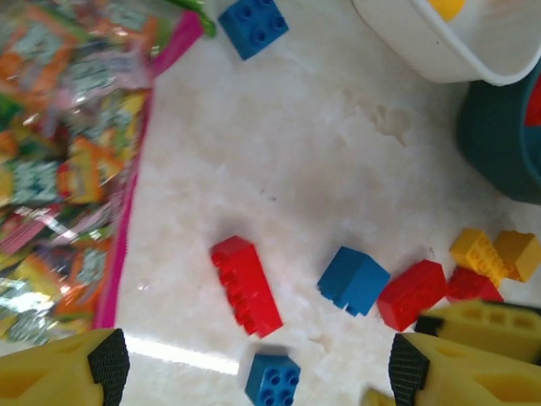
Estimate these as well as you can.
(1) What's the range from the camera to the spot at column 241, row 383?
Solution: 28.0 cm
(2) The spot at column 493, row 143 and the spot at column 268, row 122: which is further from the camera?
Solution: the spot at column 493, row 143
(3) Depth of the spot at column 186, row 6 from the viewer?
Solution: 21.8 cm
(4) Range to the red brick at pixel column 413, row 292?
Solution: 32.4 cm
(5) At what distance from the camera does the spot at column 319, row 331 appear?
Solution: 30.8 cm
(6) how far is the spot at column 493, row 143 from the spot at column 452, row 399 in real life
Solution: 30.1 cm
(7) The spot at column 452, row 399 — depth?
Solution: 6.7 cm
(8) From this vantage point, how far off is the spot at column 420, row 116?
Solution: 33.3 cm
